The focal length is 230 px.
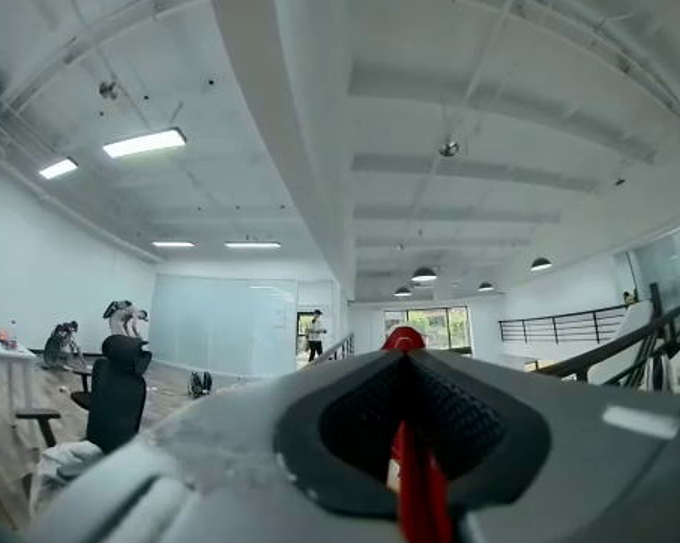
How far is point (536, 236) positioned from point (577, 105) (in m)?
4.848

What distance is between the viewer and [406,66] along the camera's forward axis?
174.1cm

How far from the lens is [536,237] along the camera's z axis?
5.165 metres

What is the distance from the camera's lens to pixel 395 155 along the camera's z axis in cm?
318.0

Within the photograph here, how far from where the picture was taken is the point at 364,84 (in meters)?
1.994

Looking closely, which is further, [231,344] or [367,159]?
[231,344]

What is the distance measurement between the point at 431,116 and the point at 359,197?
2.214 meters

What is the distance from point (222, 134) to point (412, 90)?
2.749 meters

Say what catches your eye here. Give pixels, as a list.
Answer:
- red fabric [419,506]

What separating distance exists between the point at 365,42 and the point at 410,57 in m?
0.496

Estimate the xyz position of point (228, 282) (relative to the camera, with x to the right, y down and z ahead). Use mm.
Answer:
(-2935, 345, 6059)

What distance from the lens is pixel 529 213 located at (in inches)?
166.24

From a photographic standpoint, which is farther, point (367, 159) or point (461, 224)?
point (461, 224)

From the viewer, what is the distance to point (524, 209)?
13.384ft

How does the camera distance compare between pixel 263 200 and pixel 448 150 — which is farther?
pixel 263 200

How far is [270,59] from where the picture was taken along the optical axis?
0.631 m

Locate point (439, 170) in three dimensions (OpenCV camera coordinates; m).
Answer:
(1.602, -1.681, 3.265)

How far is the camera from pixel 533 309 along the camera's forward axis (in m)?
5.848
